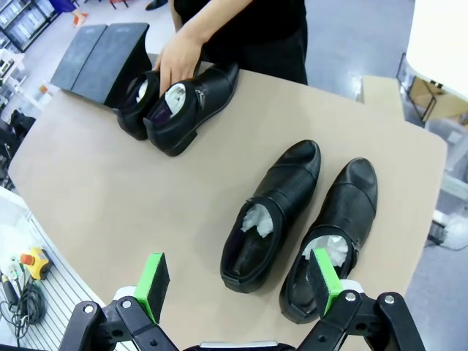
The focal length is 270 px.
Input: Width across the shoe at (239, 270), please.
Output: 7.1 centimetres.
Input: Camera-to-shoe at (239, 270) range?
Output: 35.5 centimetres.
